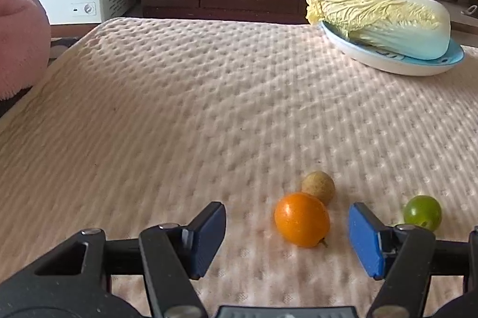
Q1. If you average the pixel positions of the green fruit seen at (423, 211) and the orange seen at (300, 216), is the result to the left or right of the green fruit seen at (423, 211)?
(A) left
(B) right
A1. A

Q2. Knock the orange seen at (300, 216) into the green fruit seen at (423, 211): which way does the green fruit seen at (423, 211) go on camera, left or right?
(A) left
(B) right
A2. B

